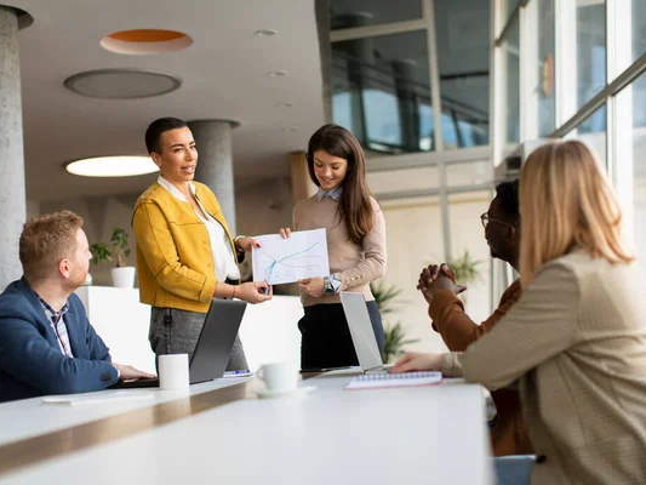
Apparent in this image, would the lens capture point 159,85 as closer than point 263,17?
No

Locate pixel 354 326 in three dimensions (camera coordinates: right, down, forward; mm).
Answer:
(91, 245, 2624)

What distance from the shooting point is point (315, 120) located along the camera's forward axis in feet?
36.0

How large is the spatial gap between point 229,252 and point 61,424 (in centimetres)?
186

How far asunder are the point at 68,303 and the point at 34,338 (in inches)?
16.4

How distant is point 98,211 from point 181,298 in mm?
12559

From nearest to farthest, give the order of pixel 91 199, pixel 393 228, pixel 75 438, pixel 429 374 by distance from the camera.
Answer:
pixel 75 438 → pixel 429 374 → pixel 393 228 → pixel 91 199

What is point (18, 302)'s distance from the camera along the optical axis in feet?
7.87

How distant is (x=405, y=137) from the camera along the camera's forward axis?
12040mm

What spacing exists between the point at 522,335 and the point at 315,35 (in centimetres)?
625

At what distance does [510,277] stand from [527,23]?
124 inches

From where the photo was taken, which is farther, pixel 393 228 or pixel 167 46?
pixel 393 228

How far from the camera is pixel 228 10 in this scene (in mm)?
6843

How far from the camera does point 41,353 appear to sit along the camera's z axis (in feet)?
7.60

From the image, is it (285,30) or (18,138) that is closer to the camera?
(18,138)

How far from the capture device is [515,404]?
2430 mm

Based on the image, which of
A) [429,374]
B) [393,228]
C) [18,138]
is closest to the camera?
[429,374]

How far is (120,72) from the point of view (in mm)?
8307

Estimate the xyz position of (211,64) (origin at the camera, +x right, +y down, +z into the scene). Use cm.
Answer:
(-103, -163, 830)

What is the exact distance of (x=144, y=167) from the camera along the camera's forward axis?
12295mm

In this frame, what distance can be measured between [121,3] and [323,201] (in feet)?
11.9

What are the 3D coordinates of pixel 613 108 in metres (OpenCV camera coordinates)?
(1.95, -0.90, 6.07)

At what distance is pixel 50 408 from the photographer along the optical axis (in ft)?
6.59
